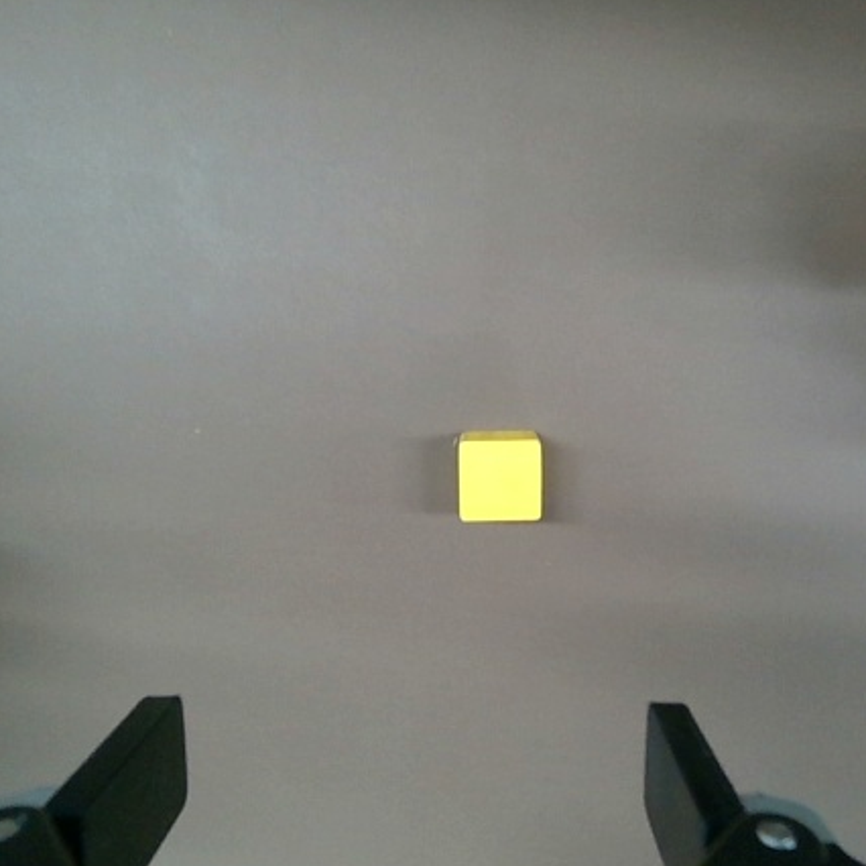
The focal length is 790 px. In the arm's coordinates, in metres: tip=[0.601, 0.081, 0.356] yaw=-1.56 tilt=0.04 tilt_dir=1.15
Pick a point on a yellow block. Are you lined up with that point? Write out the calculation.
Yellow block: at (499, 462)
Spot straight below the gripper: (471, 485)
Offset right in the picture ≈ 0.016 m
Offset up in the picture ≈ 0.014 m
Picture right, in the arm's axes = (cos(yaw), sin(yaw)) = (cos(-1.56), sin(-1.56)) = (0.011, -1.000)
Picture up, in the arm's axes = (-sin(yaw), cos(yaw)) = (1.000, 0.011)
Move = offset right × picture right + offset up × picture up = 0.016 × (0.011, -1.000) + 0.014 × (1.000, 0.011) = (0.014, -0.016) m
Goal = tip + move = (0.601, 0.081) + (0.014, -0.016) = (0.615, 0.065) m
Length of the move = √(0.014² + (-0.016)²) = 0.021 m
Lined up (within 0.02 m)? 0.021 ≥ 0.02, so no
